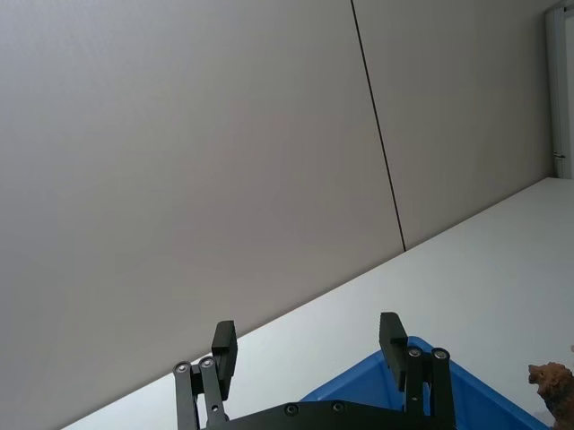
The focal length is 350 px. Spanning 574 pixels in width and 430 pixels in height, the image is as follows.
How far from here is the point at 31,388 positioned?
465 mm

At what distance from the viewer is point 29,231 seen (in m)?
0.437

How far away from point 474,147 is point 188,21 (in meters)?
0.580

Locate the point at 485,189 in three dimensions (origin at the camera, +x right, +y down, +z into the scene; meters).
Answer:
(0.419, -0.043, 0.746)

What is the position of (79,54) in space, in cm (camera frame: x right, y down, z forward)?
(-25.7, -19.1, 42.9)

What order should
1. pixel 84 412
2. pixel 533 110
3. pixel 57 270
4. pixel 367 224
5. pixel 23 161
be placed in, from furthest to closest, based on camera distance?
pixel 533 110 > pixel 367 224 > pixel 84 412 > pixel 57 270 > pixel 23 161

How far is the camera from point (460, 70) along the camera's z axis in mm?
663

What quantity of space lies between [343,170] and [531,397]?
0.389 m

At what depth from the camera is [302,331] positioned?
21.31 inches

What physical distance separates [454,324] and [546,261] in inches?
7.86

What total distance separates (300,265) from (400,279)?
0.171 metres

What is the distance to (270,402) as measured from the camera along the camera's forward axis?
430 millimetres

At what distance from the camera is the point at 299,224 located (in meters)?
0.587

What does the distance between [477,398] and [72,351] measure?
49.2 centimetres

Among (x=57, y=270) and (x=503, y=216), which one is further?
(x=503, y=216)

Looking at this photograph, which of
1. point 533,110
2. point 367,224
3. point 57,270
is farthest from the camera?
point 533,110

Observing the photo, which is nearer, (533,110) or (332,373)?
(332,373)

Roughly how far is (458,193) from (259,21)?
0.502 m

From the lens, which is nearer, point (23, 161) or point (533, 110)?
point (23, 161)

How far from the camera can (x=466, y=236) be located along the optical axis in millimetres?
668

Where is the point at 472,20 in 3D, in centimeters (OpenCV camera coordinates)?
(34.3, -35.4, 65.3)

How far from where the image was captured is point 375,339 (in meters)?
0.485

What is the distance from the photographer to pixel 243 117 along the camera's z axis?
20.53 inches
